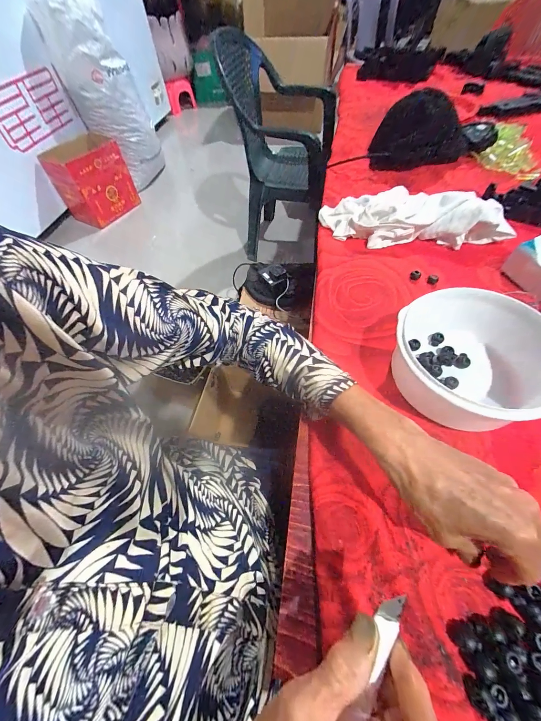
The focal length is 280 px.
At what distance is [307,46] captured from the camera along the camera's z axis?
158.5cm

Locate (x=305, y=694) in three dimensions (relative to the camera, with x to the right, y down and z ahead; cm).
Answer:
(1.8, 17.8, 15.1)

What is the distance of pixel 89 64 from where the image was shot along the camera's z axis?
4.129 feet

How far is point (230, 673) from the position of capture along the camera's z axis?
225 mm

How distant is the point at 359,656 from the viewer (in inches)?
6.31

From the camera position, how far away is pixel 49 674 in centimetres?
15.2

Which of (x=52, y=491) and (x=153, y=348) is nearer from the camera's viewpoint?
(x=52, y=491)

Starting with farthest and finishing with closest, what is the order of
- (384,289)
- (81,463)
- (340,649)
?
(384,289)
(81,463)
(340,649)

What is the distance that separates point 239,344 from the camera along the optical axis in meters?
0.312

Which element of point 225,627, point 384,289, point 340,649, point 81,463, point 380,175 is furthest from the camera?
point 380,175

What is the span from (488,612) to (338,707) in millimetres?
169

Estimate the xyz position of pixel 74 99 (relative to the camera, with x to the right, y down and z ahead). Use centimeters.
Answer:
(-93.3, -124.1, 134.5)

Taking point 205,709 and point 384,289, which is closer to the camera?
point 205,709

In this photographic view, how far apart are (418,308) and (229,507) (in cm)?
31.7

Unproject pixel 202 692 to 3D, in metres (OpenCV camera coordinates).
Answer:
(-0.049, 0.244, 0.207)

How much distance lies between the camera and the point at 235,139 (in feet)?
7.104

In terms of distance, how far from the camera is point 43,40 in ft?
3.840

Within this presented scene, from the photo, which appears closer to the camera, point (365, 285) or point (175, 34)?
point (365, 285)

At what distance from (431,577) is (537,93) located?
1.145m

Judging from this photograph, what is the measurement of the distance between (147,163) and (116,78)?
34.4cm

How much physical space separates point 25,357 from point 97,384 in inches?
1.79

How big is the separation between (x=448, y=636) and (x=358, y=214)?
1.810ft

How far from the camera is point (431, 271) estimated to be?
0.466 m
